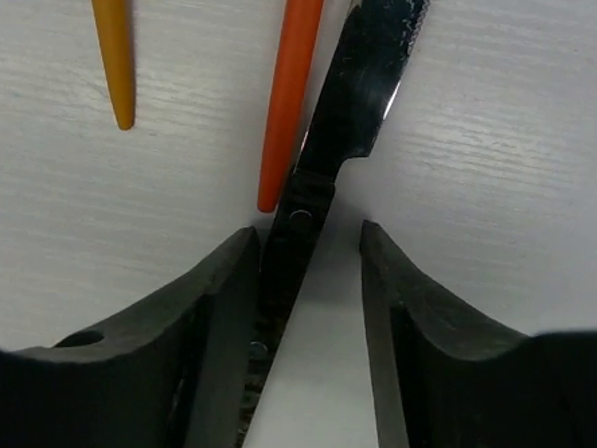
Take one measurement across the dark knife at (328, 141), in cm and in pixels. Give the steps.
Actual span ≈ 1.6 cm
Opposite edges: (306, 134), (367, 156)
Span in pixels = √((367 − 306)² + (156 − 134)²) = 65 px
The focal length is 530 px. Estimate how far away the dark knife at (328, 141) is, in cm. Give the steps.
Distance from the camera = focal length × actual span ÷ span in pixels = 530 × 1.6 ÷ 65 = 13.0 cm
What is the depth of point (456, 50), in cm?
12.9
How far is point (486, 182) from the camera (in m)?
0.144
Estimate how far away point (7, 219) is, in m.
0.149
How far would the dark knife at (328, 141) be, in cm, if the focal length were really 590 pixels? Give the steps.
Distance from the camera = focal length × actual span ÷ span in pixels = 590 × 1.6 ÷ 65 = 14.5 cm
